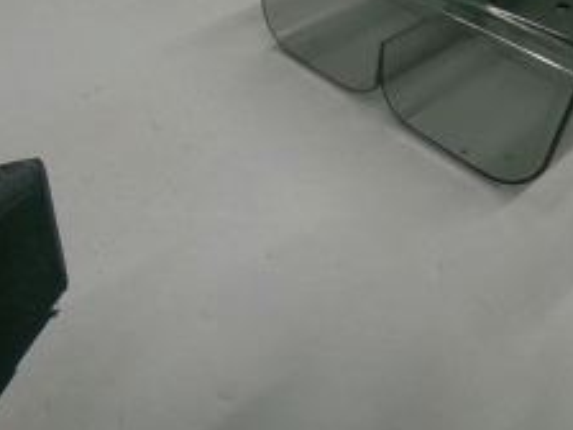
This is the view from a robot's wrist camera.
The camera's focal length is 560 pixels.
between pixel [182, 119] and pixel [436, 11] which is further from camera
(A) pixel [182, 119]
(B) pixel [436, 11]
A
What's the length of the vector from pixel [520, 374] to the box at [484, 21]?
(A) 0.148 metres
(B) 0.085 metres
B
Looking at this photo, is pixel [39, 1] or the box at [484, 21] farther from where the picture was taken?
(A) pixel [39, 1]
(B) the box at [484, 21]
A
